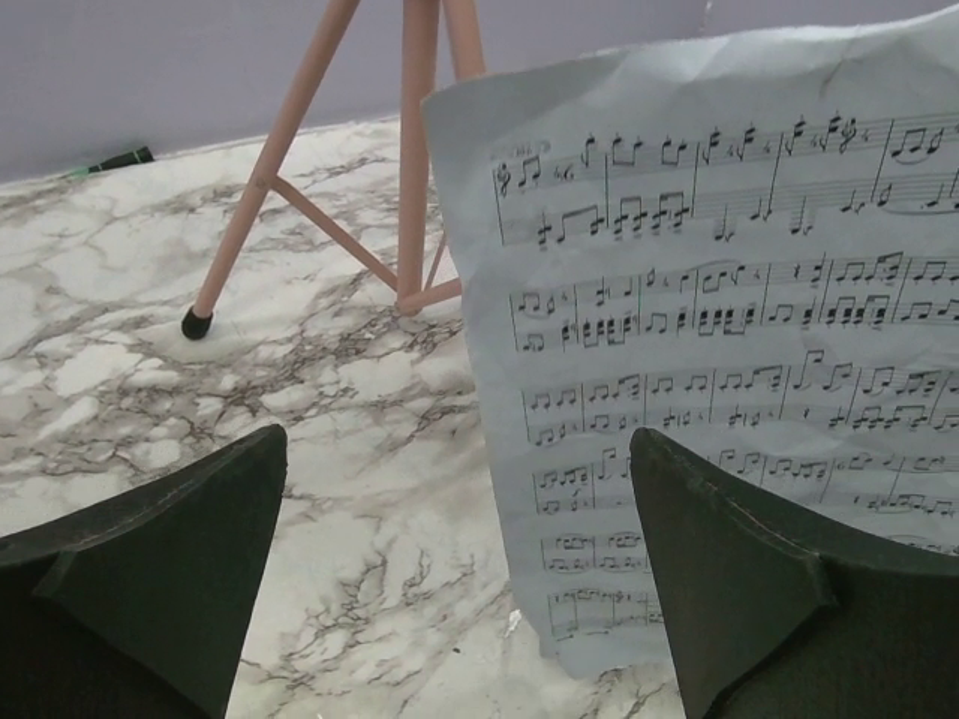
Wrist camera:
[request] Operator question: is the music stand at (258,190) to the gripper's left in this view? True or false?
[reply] true
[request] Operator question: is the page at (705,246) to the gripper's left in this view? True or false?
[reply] false
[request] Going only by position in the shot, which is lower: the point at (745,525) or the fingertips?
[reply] the point at (745,525)
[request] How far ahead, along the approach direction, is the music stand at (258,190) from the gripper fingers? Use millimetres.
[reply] 243 mm
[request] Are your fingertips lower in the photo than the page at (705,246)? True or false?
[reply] true
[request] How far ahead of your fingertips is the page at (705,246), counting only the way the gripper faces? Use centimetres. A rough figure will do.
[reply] 5 cm
